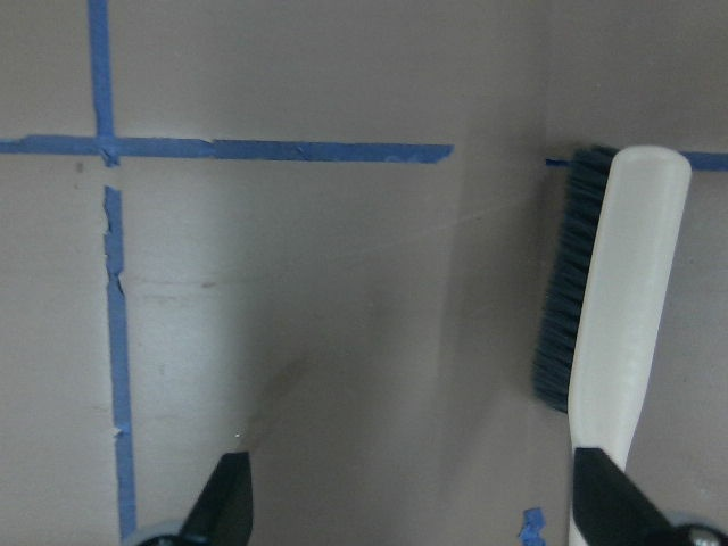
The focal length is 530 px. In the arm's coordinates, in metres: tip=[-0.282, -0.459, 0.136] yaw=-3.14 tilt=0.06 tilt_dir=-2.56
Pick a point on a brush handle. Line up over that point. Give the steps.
Brush handle: at (643, 205)
Going straight down, the gripper lands at: (377, 355)
Gap right in the picture ≈ 0.111 m
Gap up in the picture ≈ 0.080 m
Picture right, in the arm's axes = (cos(yaw), sin(yaw)) = (cos(-3.14), sin(-3.14)) = (-1.000, -0.002)
Picture up, in the arm's axes = (-sin(yaw), cos(yaw)) = (0.002, -1.000)
Move = gap right × picture right + gap up × picture up = 0.111 × (-1.000, -0.002) + 0.080 × (0.002, -1.000) = (-0.111, -0.080) m
Target = tip + move = (-0.282, -0.459) + (-0.111, -0.080) = (-0.393, -0.539) m
Length of the move = √((-0.111)² + (-0.080)²) = 0.137 m
Lined up before moving (within 0.02 m)? 0.137 ≥ 0.02, so no
